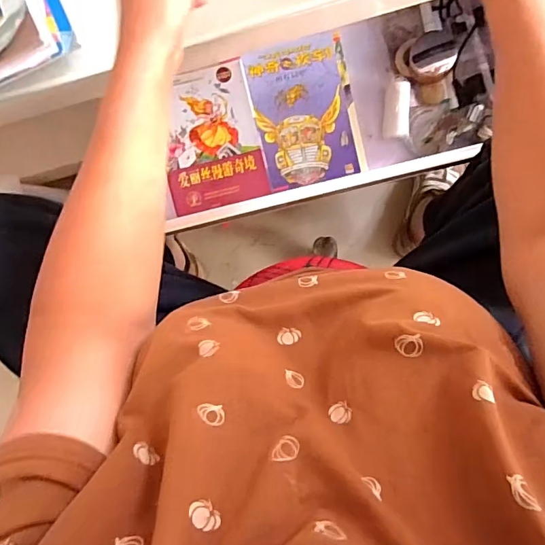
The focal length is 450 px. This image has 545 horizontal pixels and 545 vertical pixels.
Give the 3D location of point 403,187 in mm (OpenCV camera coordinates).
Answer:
(252, -163, 873)

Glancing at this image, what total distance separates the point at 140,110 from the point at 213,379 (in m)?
0.211

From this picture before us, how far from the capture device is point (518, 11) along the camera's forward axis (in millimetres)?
341

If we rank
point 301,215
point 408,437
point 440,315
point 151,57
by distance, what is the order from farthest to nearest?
point 301,215 > point 151,57 > point 440,315 > point 408,437

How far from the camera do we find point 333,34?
69.4cm

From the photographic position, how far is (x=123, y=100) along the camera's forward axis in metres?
0.341

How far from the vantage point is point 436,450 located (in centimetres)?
22.6

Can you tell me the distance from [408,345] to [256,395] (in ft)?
0.318

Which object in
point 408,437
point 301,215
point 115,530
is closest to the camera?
point 115,530

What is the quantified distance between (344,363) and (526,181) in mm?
211

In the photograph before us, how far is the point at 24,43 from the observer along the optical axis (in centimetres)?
43.4

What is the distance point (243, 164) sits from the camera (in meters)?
0.690

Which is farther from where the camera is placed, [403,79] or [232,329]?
[403,79]

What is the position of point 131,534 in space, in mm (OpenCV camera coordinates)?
(-65, 122, 211)

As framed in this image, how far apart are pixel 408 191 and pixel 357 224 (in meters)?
0.114

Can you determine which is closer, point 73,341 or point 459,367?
point 459,367

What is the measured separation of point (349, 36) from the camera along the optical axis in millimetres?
697

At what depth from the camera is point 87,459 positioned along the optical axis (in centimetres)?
24.0

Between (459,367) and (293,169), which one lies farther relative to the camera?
(293,169)

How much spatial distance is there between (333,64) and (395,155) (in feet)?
0.555

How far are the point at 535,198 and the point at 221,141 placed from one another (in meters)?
0.462

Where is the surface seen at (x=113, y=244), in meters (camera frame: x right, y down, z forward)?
(-0.124, -0.022, 0.355)

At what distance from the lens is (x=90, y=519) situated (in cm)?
20.6
